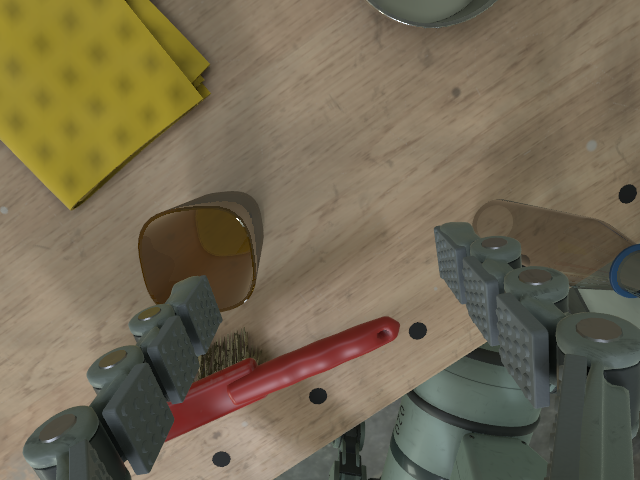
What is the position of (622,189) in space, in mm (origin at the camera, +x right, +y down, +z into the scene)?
(289, -48, 371)

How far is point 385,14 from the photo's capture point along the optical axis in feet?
0.925

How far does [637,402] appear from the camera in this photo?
0.255 ft

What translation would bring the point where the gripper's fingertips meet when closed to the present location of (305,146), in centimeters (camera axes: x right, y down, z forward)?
(-1.4, -10.0, 19.0)

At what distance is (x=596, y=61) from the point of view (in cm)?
34.3

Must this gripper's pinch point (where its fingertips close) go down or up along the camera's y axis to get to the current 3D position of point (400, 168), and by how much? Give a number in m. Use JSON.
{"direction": "up", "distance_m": 0.083}

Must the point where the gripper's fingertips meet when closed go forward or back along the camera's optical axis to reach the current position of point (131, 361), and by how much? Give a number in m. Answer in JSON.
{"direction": "back", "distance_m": 0.040}

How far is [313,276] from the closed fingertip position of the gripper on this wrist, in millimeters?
216

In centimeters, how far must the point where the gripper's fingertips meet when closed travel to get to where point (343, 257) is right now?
21.5

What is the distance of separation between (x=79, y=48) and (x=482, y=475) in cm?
71.3

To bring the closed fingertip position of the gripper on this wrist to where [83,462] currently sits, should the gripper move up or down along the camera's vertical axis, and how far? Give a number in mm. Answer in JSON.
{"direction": "down", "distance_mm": 27}

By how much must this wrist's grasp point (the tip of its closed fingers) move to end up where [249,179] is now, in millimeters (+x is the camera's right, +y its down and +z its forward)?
(-63, -71, 192)

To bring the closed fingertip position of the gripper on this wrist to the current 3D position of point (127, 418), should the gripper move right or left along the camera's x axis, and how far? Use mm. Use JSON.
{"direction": "left", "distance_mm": 49}

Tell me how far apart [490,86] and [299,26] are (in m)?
0.173

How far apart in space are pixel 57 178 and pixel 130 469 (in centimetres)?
29.3

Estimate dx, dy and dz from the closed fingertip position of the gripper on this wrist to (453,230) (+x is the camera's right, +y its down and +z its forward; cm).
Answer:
(4.7, -2.2, -0.9)

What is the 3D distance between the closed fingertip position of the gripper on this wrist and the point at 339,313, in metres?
0.233

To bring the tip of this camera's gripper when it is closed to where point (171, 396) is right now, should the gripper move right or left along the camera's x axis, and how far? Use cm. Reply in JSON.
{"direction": "left", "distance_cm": 4.7}

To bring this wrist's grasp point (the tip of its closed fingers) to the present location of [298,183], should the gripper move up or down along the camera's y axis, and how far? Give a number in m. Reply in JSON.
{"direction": "up", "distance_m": 0.068}

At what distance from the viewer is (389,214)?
1.173ft
